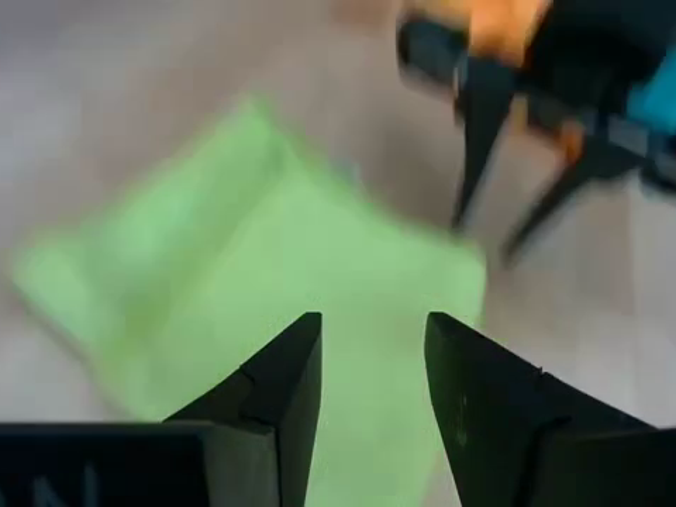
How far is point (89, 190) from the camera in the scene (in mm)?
204

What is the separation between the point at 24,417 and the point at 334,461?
112mm

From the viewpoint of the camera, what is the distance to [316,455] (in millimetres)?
178

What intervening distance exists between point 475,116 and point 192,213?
5.87 inches

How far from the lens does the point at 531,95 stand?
234 mm

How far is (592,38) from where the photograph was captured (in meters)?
0.211

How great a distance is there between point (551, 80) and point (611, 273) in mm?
147

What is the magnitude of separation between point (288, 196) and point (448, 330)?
0.164m

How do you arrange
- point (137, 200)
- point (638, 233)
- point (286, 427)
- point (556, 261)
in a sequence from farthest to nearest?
point (638, 233) → point (556, 261) → point (137, 200) → point (286, 427)

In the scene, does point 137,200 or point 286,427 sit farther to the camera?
point 137,200

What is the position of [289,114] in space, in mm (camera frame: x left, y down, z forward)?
(30, -84, 275)

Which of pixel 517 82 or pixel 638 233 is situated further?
pixel 638 233

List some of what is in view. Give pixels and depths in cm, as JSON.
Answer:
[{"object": "cloth", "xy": [371, 323], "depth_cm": 21.9}]

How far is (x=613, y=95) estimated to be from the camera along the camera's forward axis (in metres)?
0.218

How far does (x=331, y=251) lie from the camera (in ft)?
0.765

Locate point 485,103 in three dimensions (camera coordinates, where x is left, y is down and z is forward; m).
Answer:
(-0.074, -0.075, 0.229)

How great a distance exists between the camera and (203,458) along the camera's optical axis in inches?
1.37

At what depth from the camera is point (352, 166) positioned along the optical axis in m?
0.270
